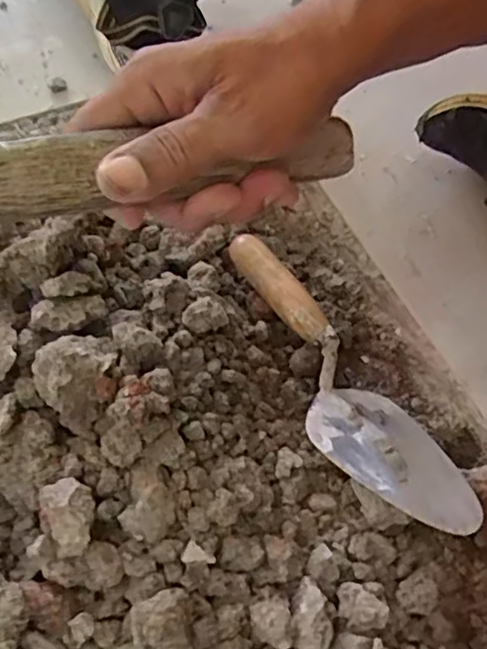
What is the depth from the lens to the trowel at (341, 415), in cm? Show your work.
Edge pixels: (227, 248), (469, 536)
Physical size across the line of sight ≈ 29.8 cm
Size in pixels = √((469 − 227)² + (536 − 248)²) = 376 px
Focal length ≈ 620 px
Depth = focal length × physical size / size in pixels = 620 × 29.8 / 376 = 49.1 cm
